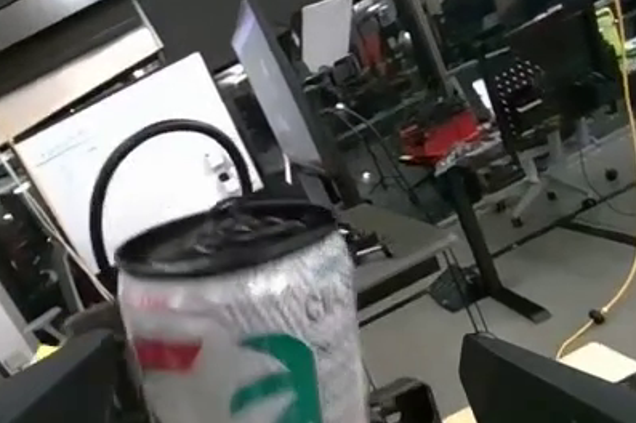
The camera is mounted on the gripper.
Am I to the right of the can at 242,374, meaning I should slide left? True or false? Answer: True
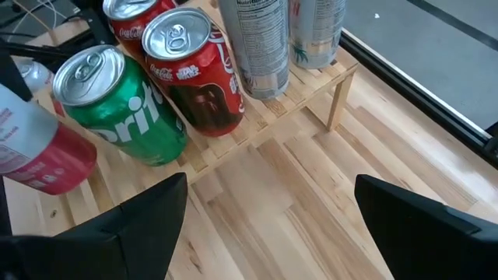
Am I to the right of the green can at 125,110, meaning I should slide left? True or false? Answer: True
